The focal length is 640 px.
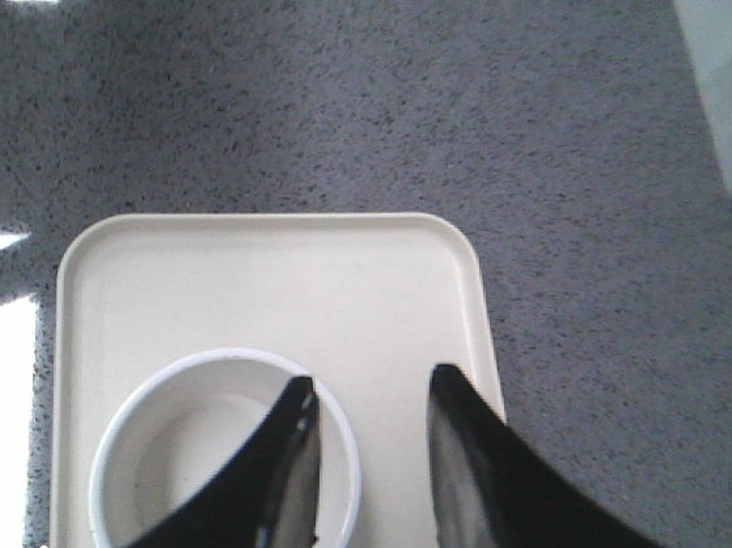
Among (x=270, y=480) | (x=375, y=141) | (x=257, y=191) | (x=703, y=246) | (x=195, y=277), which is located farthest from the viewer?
(x=703, y=246)

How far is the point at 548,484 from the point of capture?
7.8cm

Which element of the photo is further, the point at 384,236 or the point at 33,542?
the point at 384,236

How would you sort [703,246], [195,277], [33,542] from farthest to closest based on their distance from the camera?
1. [703,246]
2. [195,277]
3. [33,542]

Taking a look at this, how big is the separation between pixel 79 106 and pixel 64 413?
164 mm

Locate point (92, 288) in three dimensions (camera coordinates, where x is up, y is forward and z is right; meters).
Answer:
(-0.007, 0.325, -0.137)

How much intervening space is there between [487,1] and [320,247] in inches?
9.05

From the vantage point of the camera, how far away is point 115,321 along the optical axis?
325 millimetres

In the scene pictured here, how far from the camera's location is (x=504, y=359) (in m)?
0.374

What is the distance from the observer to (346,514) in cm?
28.8

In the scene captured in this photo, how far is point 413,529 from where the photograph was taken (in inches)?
13.10

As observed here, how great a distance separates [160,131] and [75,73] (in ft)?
0.183

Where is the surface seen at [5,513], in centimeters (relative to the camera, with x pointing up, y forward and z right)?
(-10.5, 29.1, -15.8)

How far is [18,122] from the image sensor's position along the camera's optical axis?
1.118 feet

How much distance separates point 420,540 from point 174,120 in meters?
0.261

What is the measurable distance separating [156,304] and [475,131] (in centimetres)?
22.6

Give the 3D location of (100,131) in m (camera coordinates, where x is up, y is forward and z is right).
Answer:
(0.078, 0.351, -0.145)

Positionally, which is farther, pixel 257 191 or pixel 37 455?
pixel 257 191

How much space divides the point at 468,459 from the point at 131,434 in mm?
235

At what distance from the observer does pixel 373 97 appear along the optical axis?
40.5cm

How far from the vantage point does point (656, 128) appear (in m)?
0.459

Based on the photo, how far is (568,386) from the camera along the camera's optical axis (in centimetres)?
38.0

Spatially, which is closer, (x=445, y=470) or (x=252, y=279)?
(x=445, y=470)
